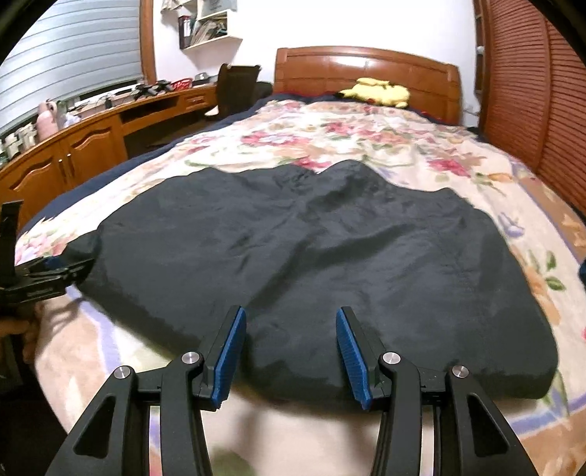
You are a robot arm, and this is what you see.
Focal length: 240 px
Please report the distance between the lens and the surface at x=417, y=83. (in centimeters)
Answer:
roughly 121.3 cm
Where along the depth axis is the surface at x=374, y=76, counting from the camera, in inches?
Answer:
roughly 51.2 in
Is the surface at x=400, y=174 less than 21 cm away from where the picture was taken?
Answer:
no
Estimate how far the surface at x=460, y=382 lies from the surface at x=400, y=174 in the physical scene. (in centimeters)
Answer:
roughly 39.2 cm
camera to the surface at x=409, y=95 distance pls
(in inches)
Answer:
roughly 49.6 in
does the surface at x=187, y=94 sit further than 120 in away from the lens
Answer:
no
